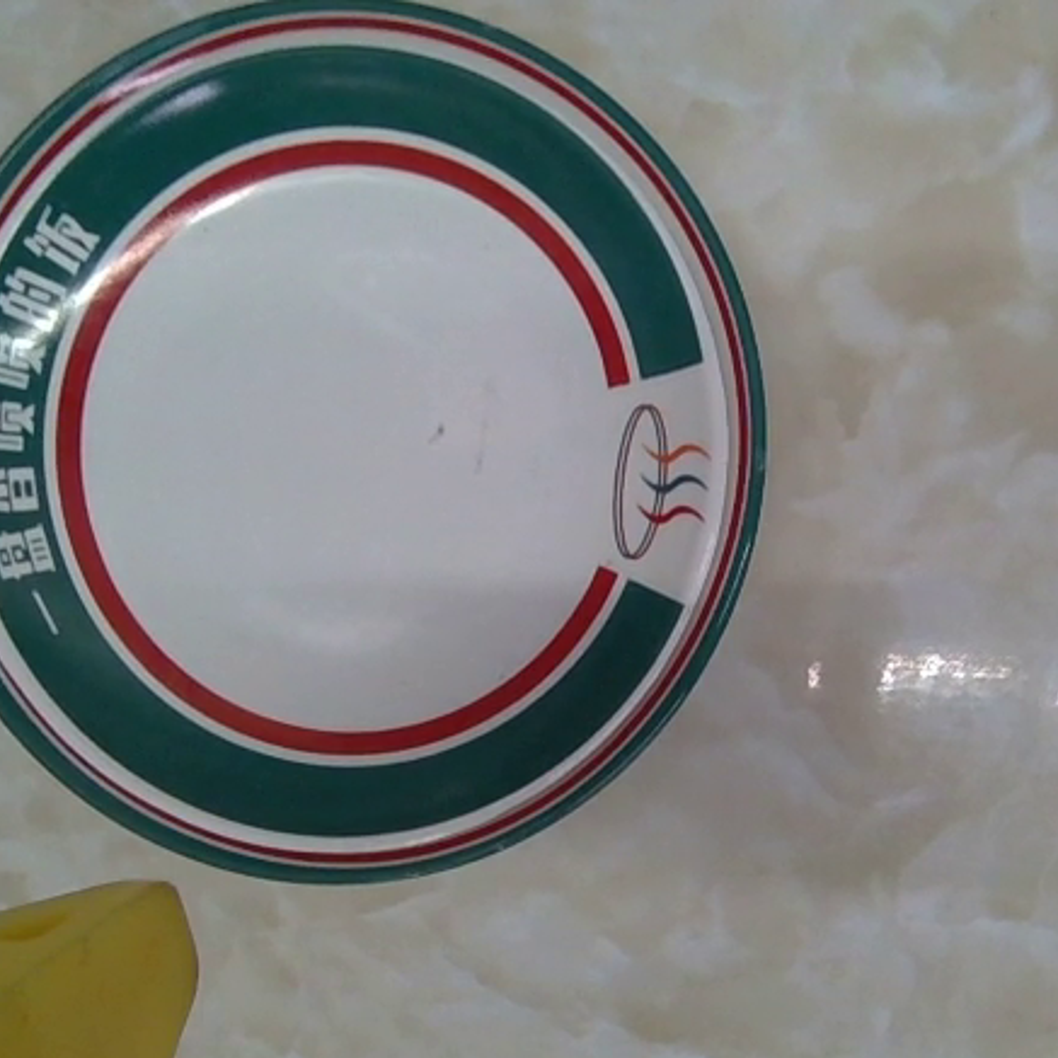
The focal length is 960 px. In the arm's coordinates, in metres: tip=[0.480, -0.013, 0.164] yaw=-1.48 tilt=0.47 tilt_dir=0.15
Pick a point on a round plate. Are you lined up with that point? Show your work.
Round plate: at (335, 393)
Where the gripper would land: (679, 733)
Offset right in the image ≈ -0.086 m
Offset up in the image ≈ 0.085 m
Image right, in the arm's axes = (cos(yaw), sin(yaw)) = (cos(-1.48), sin(-1.48)) = (0.091, -0.996)
Image up, in the arm's axes = (-sin(yaw), cos(yaw)) = (0.996, 0.091)
Move = offset right × image right + offset up × image up = -0.086 × (0.091, -0.996) + 0.085 × (0.996, 0.091) = (0.077, 0.093) m
New position = tip + move = (0.480, -0.013) + (0.077, 0.093) = (0.557, 0.080) m
Length of the move = √(0.077² + 0.093²) = 0.121 m
Lined up (within 0.02 m)? 0.121 ≥ 0.02, so no
